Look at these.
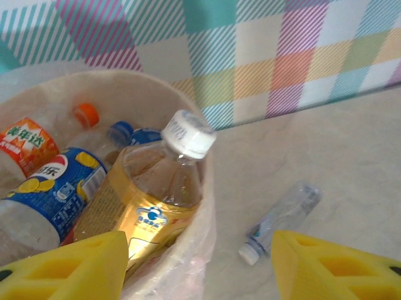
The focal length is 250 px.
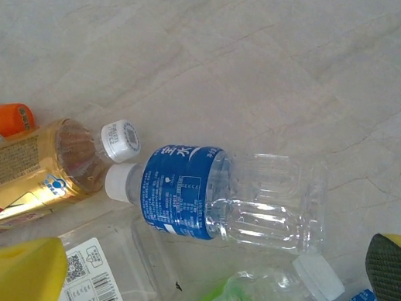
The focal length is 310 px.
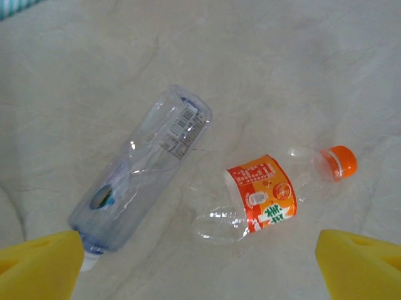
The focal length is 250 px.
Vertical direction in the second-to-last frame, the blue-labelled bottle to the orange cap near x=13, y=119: up.
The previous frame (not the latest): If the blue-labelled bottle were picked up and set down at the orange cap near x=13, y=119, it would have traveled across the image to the left.
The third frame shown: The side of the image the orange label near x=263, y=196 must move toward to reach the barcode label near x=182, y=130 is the left.
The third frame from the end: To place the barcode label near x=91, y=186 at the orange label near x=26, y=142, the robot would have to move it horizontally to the left in the image.
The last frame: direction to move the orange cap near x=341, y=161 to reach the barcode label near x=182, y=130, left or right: left
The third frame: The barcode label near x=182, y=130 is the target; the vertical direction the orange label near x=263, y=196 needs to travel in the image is up.
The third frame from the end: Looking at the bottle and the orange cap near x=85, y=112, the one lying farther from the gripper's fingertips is the bottle.
